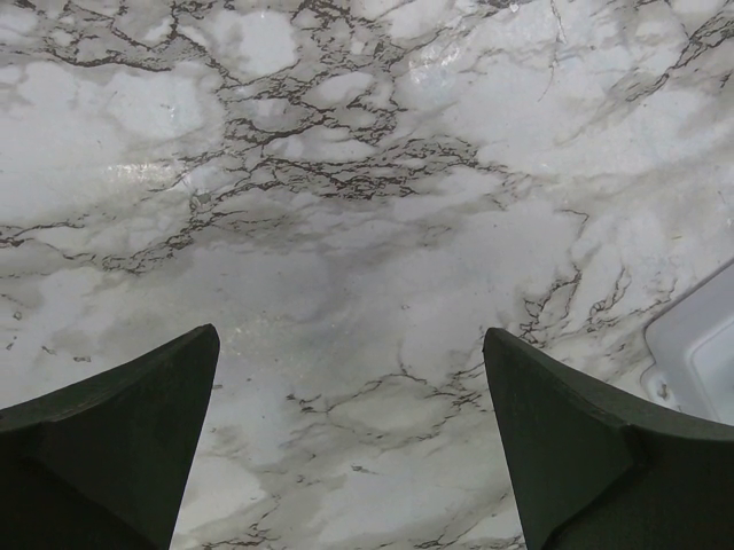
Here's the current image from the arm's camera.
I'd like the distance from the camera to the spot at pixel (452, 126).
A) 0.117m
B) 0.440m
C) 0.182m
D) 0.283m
C)
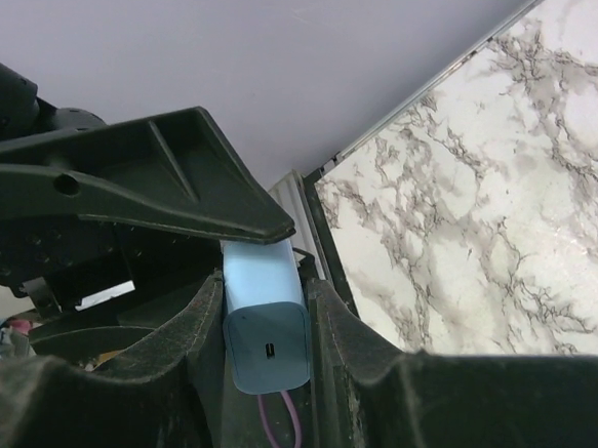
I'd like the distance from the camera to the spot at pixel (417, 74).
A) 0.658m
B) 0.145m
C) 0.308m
A)
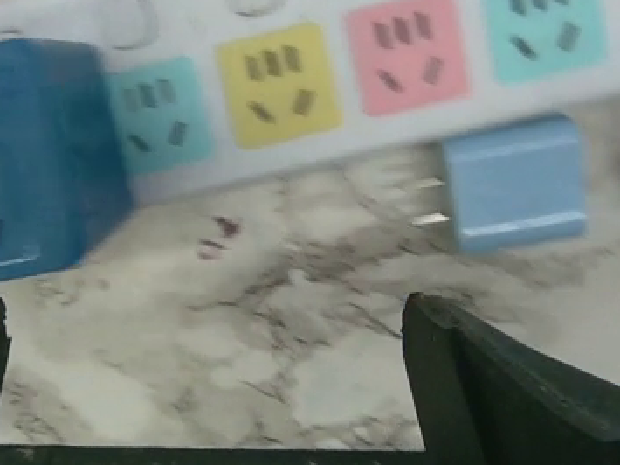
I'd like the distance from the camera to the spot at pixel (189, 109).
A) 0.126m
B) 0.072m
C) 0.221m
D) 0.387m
C)
